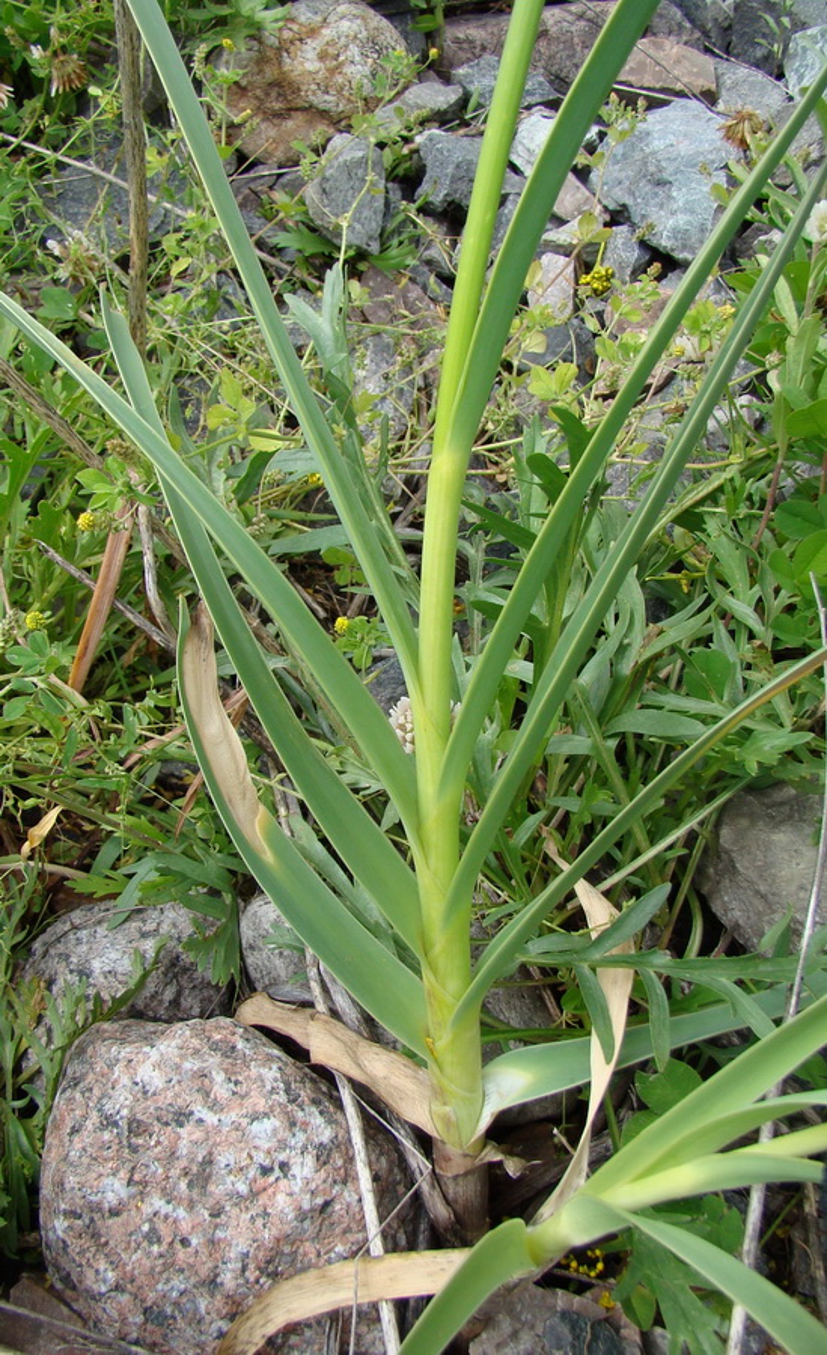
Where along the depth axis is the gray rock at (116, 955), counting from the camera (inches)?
23.9 inches, roughly.
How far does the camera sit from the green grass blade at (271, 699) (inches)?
I'd say 17.1 inches.
